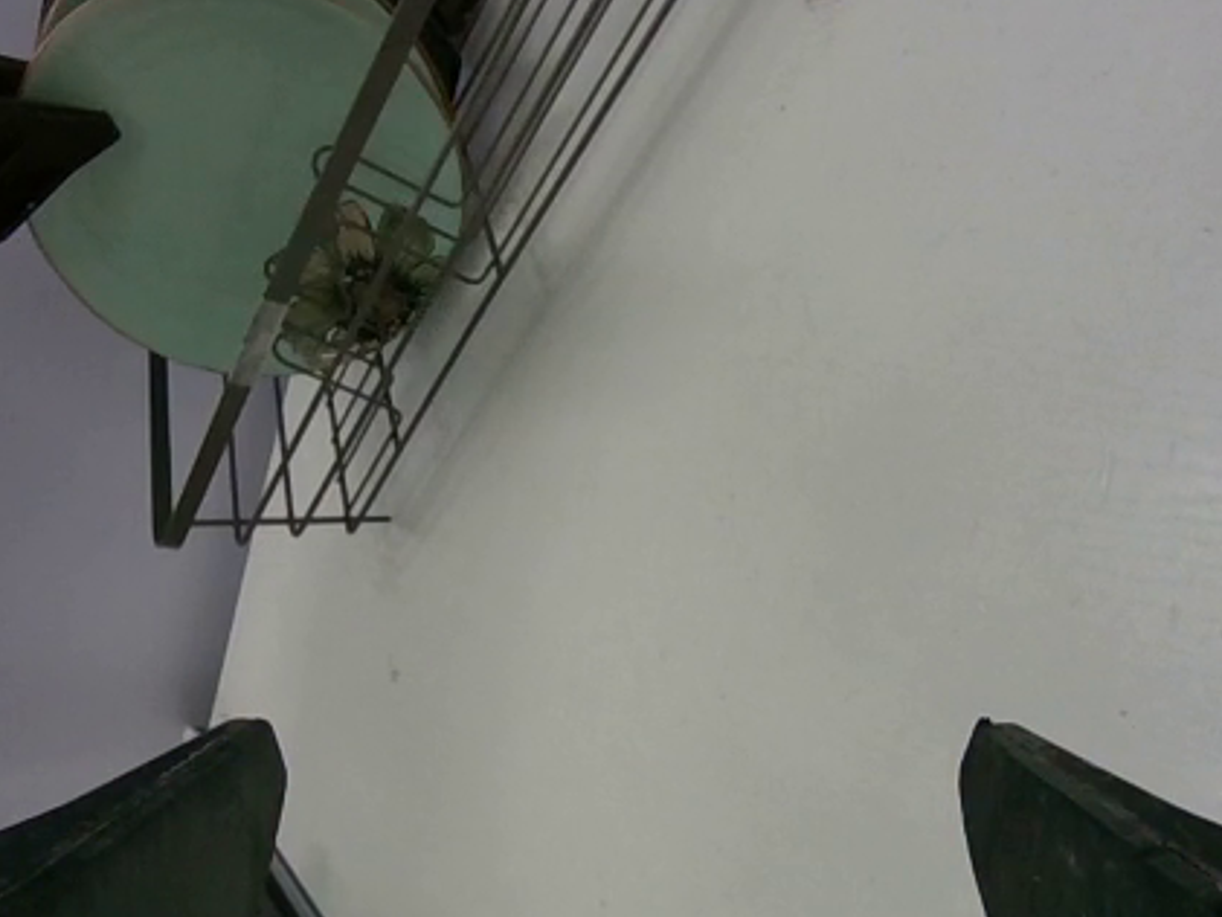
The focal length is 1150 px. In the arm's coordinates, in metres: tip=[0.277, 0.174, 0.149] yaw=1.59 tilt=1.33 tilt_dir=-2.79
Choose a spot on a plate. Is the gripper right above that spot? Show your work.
Plate: pixel (227, 76)
Where the gripper would land: (1203, 811)
Offset right in the picture ≈ -0.299 m
Offset up in the picture ≈ 0.332 m
Picture right, in the arm's axes = (cos(yaw), sin(yaw)) = (cos(1.59), sin(1.59)) = (-0.019, 1.000)
Picture up, in the arm's axes = (-sin(yaw), cos(yaw)) = (-1.000, -0.019)
Move = offset right × picture right + offset up × picture up = -0.299 × (-0.019, 1.000) + 0.332 × (-1.000, -0.019) = (-0.326, -0.305) m
New position = tip + move = (0.277, 0.174) + (-0.326, -0.305) = (-0.049, -0.131) m
Length of the move = √((-0.326)² + (-0.305)²) = 0.446 m
Lined up (within 0.02 m)? 0.446 ≥ 0.02, so no
